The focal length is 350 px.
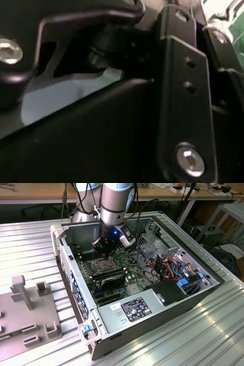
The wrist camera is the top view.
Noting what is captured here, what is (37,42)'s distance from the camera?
0.081m

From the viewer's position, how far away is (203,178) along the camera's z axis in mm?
68

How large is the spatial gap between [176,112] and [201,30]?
0.061 metres

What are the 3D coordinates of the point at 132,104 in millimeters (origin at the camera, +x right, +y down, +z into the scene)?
(3, 3, 86)

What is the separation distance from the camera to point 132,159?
0.073m

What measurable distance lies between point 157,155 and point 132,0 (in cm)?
6.5

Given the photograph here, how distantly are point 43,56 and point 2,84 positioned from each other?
0.029 metres

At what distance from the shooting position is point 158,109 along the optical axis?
79mm

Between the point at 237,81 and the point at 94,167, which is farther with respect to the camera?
the point at 237,81

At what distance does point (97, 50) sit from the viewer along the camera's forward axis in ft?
0.377

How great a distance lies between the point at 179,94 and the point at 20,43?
0.038 m

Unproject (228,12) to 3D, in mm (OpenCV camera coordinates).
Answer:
(56, -41, 178)

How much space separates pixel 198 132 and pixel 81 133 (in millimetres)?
25

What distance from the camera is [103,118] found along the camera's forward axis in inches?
3.11

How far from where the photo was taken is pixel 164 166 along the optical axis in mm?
66

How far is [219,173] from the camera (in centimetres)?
8.0

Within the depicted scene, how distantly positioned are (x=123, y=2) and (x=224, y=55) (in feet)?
0.128

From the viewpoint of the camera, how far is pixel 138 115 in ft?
0.275

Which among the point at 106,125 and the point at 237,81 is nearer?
the point at 106,125

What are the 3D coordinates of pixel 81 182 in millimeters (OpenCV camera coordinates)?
(-7, 16, 65)
